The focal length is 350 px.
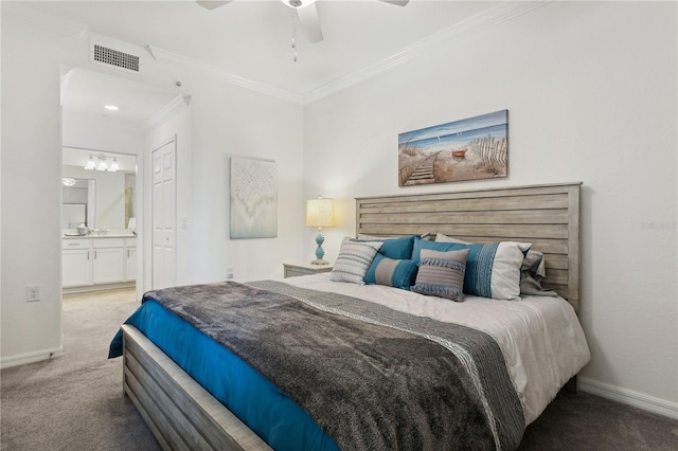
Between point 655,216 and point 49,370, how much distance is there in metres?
4.28

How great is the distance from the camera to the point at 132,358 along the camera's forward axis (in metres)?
2.04

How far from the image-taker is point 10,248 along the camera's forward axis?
2.69 m

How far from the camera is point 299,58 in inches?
139

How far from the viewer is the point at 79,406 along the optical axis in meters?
2.10

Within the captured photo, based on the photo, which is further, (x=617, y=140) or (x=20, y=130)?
(x=20, y=130)

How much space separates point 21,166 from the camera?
9.00ft

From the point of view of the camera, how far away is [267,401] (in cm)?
109

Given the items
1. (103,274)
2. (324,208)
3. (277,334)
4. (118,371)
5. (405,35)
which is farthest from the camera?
(103,274)

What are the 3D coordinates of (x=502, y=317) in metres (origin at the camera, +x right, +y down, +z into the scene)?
(0.82, 0.46, 1.74)

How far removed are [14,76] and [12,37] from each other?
30 centimetres

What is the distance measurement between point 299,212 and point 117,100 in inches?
97.9

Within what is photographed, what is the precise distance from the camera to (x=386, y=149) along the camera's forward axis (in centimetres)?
357

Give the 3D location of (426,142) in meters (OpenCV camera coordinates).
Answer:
(0.80, -0.76, 3.18)

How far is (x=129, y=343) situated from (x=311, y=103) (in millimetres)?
3430

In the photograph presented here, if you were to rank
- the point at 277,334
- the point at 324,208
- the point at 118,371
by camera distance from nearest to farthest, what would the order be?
the point at 277,334 < the point at 118,371 < the point at 324,208

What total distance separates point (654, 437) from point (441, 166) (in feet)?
7.17

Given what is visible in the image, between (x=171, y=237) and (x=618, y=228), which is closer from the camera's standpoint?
(x=618, y=228)

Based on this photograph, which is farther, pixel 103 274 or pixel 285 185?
pixel 103 274

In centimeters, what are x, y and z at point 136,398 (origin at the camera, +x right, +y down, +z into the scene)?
(-119, 101, 203)

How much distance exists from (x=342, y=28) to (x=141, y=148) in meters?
3.73

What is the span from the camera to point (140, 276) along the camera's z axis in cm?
499

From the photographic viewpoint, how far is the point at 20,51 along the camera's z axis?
2.72m
